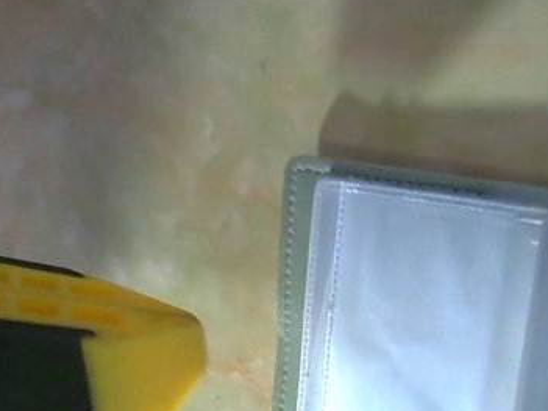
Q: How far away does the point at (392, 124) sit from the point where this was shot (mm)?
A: 155 mm
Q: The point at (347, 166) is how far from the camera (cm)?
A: 16.5 cm
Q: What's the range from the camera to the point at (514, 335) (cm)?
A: 13.0 cm
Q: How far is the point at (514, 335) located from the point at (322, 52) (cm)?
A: 8.9 cm
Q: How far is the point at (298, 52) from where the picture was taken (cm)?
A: 17.2 cm
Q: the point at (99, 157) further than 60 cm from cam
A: no
